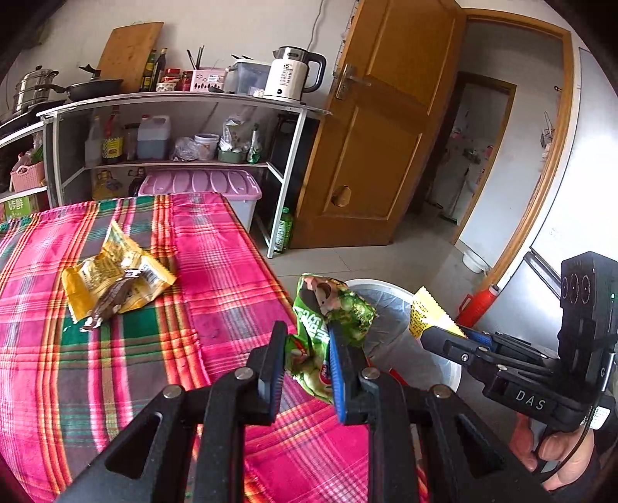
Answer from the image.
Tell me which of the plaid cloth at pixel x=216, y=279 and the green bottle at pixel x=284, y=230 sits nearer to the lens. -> The plaid cloth.
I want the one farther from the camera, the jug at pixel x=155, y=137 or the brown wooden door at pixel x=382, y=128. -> The brown wooden door.
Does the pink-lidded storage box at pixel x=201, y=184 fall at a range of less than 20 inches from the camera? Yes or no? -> No.
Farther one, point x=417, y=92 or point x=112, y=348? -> Point x=417, y=92.
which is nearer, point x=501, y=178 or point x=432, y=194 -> Point x=501, y=178.
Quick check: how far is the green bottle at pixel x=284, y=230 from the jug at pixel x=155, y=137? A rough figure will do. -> 31 inches.
